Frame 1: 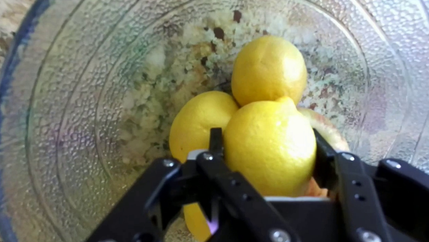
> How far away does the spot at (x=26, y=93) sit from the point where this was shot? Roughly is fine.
I'd estimate 0.11 metres.
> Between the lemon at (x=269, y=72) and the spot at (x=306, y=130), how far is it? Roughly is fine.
Straight line: 0.05 metres.
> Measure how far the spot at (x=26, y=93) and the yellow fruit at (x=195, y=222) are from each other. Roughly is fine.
Around 0.14 metres.
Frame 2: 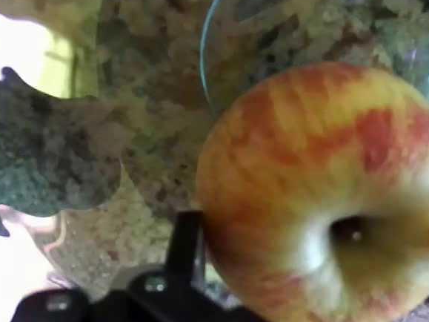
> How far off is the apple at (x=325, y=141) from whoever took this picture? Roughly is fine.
Approximately 0.13 metres.
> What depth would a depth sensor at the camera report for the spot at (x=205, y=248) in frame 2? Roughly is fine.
0.15 metres.
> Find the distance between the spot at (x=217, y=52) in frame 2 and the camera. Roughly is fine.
Its depth is about 0.19 metres.
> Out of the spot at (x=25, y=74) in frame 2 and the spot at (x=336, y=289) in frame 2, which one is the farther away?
The spot at (x=25, y=74) in frame 2 is the more distant one.
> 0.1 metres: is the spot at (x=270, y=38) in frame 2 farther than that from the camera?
Yes
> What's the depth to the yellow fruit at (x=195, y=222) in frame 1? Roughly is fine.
Around 0.19 metres.
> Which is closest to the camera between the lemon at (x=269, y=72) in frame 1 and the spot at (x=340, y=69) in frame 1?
Closer: the lemon at (x=269, y=72) in frame 1
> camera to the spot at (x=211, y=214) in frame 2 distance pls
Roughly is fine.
Depth: 0.15 metres.
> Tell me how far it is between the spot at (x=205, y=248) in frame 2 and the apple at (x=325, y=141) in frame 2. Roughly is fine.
About 0.05 metres, straight-line.
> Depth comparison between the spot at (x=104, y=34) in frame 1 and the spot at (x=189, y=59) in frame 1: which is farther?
the spot at (x=189, y=59) in frame 1
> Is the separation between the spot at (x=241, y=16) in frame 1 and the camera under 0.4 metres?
Yes
